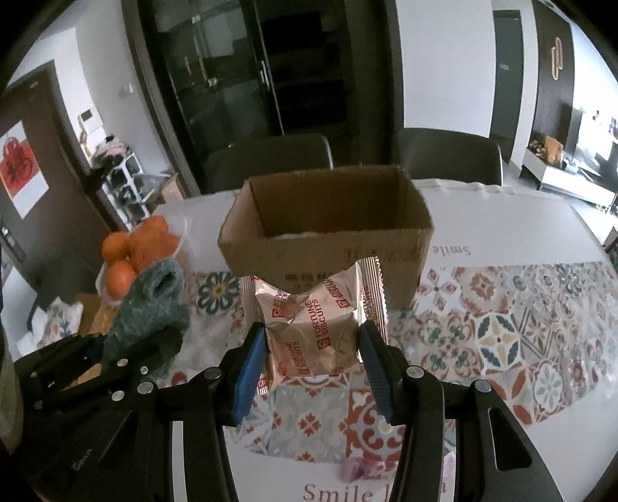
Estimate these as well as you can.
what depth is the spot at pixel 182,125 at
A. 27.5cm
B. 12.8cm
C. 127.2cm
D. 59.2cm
C.
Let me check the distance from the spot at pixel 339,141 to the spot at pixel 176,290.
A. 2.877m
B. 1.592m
B.
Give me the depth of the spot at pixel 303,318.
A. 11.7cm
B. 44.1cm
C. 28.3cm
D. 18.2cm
A.
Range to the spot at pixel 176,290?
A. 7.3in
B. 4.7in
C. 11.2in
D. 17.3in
B.
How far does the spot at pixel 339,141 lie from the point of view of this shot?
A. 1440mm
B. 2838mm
A.
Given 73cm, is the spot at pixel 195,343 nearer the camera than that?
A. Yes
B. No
A.
